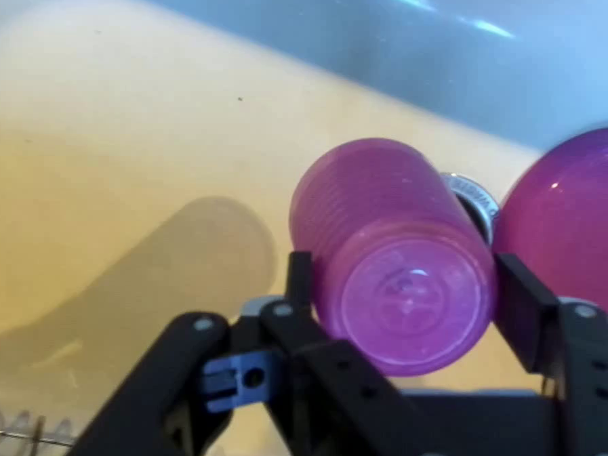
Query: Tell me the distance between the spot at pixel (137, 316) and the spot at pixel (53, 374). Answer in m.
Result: Roughly 0.07 m.
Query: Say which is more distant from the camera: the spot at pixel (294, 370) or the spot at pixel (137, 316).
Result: The more distant is the spot at pixel (137, 316).
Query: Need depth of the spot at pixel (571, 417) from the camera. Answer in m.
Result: About 0.08 m.
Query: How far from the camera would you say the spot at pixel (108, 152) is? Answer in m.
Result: About 0.30 m.
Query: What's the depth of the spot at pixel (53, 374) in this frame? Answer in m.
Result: Roughly 0.33 m.
